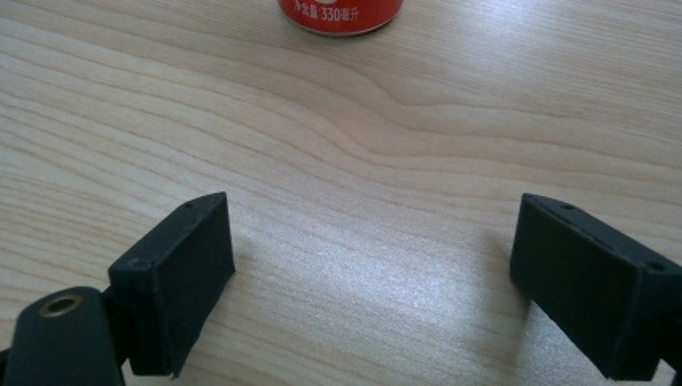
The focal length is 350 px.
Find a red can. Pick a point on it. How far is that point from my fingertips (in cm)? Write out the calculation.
Where the fingertips would meet: at (368, 213), depth ≈ 11.2 cm
Red can: at (330, 16), depth ≈ 13.8 cm
Forward = object depth − fingertip depth = 13.8 − 11.2 = 2.6 cm
Right of the fingertips ≈ -1.3 cm
Down from the fingertips ≈ -7.6 cm
Straight-line distance = √(forward² + right² + down²) = √(2.6² + (-1.3)² + (-7.6)²) = 8.1 cm
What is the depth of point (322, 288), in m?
0.10
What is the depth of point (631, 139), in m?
0.12
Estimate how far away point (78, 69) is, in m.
0.14
